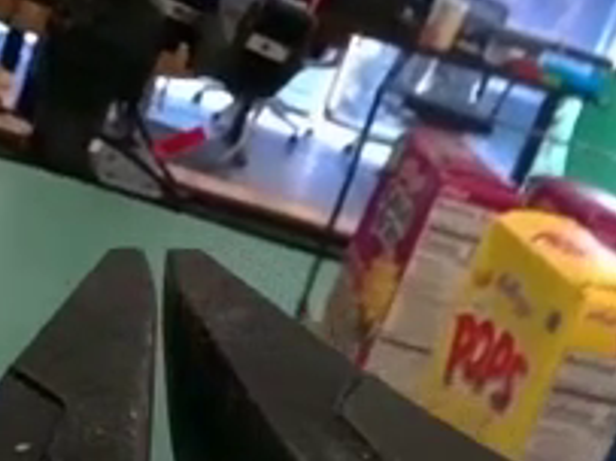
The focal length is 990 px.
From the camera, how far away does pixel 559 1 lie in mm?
4444

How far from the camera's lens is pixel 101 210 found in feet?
2.335

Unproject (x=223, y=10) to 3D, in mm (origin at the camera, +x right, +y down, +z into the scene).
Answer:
(-52, -135, 601)

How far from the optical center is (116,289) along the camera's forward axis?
0.304ft

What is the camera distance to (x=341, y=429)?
0.070 metres

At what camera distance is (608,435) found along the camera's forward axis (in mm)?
369

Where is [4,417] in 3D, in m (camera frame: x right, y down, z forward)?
(-0.021, 0.013, 0.067)

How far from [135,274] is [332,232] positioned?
0.744 m

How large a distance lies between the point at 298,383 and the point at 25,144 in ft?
2.366

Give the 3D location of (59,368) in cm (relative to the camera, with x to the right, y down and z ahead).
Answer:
(-1.9, 1.1, 7.5)

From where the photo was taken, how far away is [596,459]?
371 mm

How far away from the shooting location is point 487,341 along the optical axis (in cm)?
39.3

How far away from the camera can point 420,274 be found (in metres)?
0.478

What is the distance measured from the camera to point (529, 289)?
14.76 inches

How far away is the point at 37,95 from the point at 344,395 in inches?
28.13

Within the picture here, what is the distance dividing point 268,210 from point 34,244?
0.261 metres
